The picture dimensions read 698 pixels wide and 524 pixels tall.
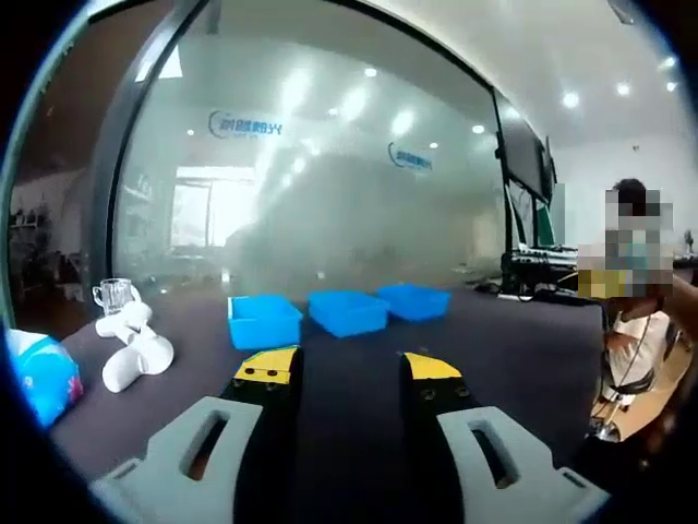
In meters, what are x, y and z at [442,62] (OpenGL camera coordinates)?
(0.558, 1.226, -1.038)

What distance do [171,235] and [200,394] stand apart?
491 mm

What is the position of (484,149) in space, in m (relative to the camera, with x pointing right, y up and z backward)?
(0.827, 0.666, -1.212)

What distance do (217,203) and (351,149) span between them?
46.8cm

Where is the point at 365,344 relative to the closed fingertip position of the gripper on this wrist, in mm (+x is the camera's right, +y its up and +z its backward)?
(19, -100, -238)

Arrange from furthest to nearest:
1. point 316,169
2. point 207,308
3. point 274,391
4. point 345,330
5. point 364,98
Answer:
point 364,98 > point 316,169 > point 207,308 > point 345,330 > point 274,391

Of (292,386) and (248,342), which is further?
(248,342)

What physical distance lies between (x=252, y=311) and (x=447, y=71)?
163.6 centimetres

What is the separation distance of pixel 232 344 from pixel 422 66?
1.455m

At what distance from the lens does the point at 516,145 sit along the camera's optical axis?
0.660m

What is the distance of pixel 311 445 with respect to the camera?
13.6cm

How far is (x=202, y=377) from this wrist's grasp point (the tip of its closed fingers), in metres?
0.227

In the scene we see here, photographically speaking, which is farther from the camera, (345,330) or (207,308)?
(207,308)

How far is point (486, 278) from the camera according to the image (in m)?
1.220

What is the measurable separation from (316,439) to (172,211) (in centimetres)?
62.8

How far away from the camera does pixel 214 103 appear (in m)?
0.495

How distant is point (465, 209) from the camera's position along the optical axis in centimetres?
107.2

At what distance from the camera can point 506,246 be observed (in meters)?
0.871

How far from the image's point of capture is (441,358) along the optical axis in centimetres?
29.4

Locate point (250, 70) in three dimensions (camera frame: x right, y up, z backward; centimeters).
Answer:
(-35.2, 60.9, -53.2)

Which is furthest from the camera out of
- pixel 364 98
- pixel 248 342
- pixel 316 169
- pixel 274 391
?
pixel 364 98

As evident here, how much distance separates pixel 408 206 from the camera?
0.871 metres

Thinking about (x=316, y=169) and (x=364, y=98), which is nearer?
(x=316, y=169)

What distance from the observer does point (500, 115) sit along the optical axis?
59.4cm

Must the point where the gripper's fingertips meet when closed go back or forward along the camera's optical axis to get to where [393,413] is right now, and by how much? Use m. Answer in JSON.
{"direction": "forward", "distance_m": 0.058}

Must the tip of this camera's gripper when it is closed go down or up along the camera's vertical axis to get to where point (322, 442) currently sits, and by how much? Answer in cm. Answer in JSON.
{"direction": "down", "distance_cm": 10.5}

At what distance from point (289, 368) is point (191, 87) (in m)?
0.830
